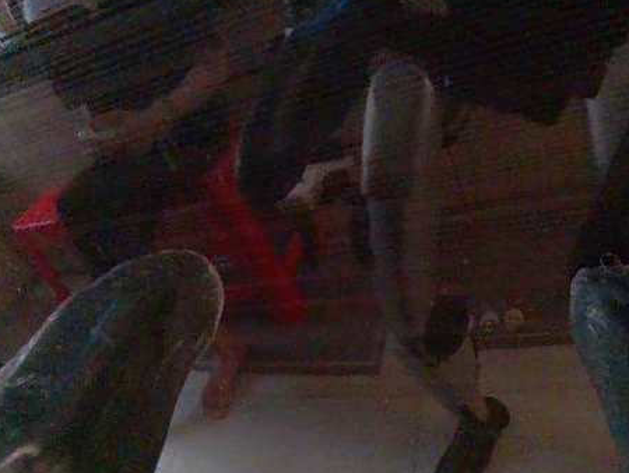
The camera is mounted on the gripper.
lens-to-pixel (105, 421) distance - 2.6 inches
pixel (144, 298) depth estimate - 3.1 inches
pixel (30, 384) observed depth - 2.4 inches
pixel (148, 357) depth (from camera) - 2.9 inches
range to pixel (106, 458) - 2.6 inches
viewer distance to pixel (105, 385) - 2.6 inches
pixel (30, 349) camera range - 2.6 inches
